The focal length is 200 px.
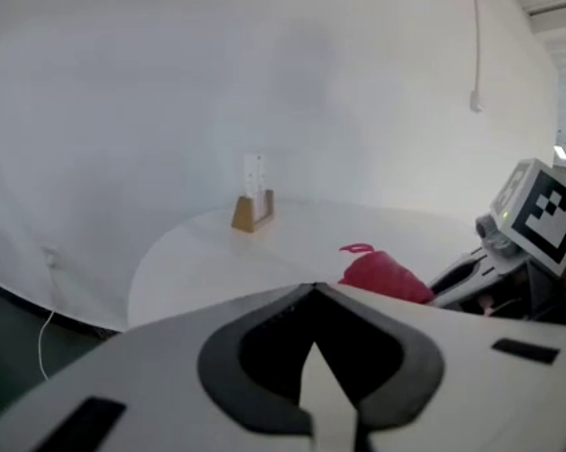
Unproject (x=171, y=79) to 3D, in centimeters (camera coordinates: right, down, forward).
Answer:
(-32.4, -38.8, 44.0)

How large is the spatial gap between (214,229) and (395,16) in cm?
90.1

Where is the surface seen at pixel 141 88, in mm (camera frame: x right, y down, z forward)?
(-417, -363, 435)

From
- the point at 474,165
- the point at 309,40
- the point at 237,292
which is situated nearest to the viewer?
the point at 237,292

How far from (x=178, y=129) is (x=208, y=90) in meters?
0.136

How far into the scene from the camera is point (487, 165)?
68.0cm

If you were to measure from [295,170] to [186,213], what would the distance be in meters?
0.353

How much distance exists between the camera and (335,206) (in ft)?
1.983

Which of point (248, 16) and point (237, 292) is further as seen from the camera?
point (248, 16)

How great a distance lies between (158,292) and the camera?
0.667 feet

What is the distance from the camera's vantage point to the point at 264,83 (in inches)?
18.94

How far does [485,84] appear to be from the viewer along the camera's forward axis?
525 mm

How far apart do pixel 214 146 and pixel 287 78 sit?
28.8 cm

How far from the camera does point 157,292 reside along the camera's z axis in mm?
203

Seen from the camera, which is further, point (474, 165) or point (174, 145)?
point (474, 165)

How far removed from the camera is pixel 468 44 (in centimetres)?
44.8

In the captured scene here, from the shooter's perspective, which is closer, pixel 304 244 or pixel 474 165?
pixel 304 244

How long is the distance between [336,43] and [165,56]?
51.5 centimetres

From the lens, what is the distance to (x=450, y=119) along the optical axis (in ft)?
1.903

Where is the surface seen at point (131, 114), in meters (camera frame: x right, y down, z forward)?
(-0.444, -0.295, 0.459)

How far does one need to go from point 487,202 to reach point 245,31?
134.7 centimetres

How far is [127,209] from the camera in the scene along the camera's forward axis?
56.0 centimetres

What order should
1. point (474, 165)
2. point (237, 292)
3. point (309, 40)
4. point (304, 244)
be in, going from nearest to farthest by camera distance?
point (237, 292) → point (304, 244) → point (309, 40) → point (474, 165)
